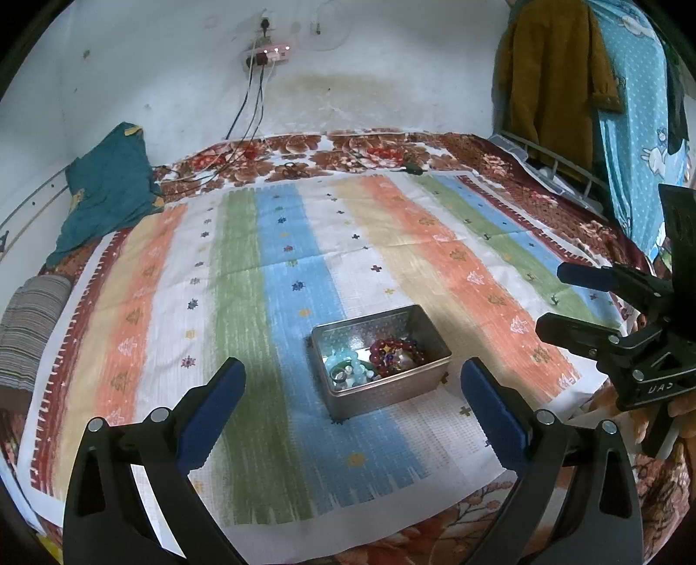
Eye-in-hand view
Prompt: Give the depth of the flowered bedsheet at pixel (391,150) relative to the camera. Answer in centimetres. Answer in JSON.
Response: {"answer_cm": 95.2}

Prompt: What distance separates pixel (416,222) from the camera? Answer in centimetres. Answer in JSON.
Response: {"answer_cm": 61.4}

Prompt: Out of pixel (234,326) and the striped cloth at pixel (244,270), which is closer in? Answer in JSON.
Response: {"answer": "pixel (234,326)"}

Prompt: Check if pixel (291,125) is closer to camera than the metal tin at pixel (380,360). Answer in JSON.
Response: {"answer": false}

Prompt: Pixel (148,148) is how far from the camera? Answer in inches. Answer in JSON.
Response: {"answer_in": 29.3}

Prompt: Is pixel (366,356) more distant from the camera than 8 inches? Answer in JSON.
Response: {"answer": true}

